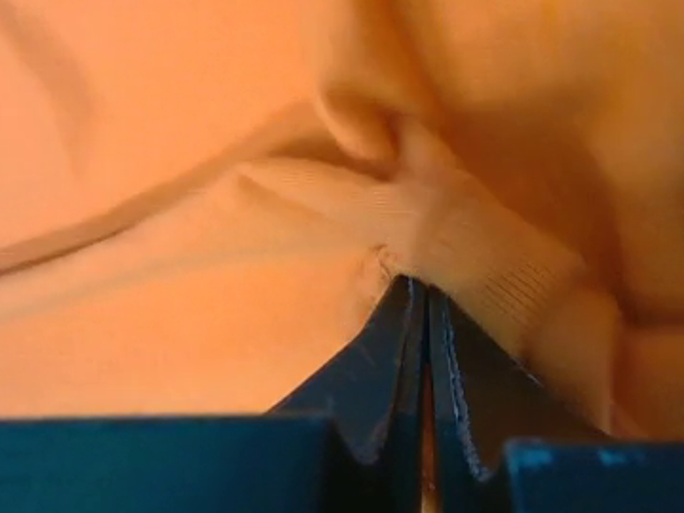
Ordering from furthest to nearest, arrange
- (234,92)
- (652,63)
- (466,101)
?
1. (234,92)
2. (466,101)
3. (652,63)

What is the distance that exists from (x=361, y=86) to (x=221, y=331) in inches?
3.33

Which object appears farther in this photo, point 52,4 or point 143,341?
point 143,341

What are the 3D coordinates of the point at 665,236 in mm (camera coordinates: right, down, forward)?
(57, -3, 125)

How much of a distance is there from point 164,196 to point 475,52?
93 mm

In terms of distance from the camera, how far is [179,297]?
20.2 cm

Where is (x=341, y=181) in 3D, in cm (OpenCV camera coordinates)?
(0.0, -1.5, 14.8)

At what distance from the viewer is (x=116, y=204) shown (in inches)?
7.88

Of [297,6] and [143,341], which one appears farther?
[143,341]

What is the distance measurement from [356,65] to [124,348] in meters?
0.12

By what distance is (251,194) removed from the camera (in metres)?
0.17

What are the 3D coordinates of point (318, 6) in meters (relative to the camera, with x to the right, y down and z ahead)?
(-0.004, -0.047, 0.139)

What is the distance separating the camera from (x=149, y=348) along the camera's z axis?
21.6 cm

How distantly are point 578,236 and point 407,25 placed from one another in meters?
0.05

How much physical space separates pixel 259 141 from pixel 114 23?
4.7cm

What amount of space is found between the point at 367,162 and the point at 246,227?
4.0cm

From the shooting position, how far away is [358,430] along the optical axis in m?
0.08

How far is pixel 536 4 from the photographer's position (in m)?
0.12

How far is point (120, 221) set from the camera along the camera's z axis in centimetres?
20.4

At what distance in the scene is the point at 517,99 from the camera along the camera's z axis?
129 mm

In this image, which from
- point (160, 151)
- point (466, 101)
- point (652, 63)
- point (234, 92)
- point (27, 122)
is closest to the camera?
point (652, 63)

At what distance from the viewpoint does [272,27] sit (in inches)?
5.96
